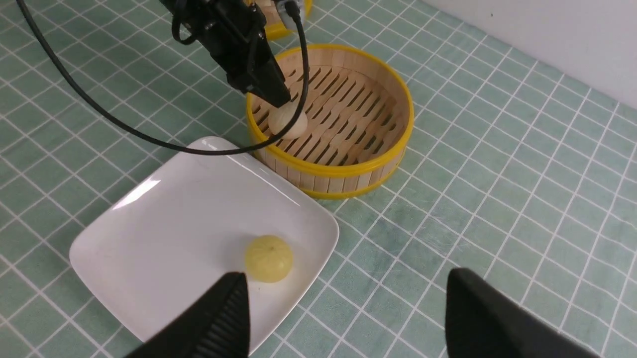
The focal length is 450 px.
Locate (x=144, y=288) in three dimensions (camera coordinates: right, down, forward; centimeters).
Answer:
(-20.6, 11.3, 50.8)

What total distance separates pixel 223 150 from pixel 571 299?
46.8 cm

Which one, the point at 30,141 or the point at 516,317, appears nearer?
the point at 516,317

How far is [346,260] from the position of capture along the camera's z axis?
54.8 centimetres

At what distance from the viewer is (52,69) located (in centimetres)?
68.4

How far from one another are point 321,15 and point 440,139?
0.312 meters

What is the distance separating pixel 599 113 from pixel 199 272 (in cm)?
64.4

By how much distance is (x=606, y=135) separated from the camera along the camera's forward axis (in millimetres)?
690

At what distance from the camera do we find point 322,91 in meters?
0.658

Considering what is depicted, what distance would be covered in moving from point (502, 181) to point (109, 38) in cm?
64.4

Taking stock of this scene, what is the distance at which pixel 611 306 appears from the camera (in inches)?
21.34

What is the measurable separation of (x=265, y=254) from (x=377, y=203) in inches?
6.90

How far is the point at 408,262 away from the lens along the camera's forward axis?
1.814 feet

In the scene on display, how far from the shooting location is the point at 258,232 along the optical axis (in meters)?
0.552

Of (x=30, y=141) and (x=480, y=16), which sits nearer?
(x=30, y=141)

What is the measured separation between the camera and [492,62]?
75.9cm

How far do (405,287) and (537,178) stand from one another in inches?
10.28

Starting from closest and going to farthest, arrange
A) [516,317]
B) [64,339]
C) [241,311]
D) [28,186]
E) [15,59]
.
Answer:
[516,317] < [241,311] < [64,339] < [28,186] < [15,59]

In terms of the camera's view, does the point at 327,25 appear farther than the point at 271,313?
Yes

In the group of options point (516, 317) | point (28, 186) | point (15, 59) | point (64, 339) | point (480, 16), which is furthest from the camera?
point (480, 16)

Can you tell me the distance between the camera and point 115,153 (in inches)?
23.99

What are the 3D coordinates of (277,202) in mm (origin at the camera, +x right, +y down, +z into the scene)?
(-64, 19, 576)

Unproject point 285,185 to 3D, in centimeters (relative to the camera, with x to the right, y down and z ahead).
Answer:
(-5.4, -0.2, 57.6)
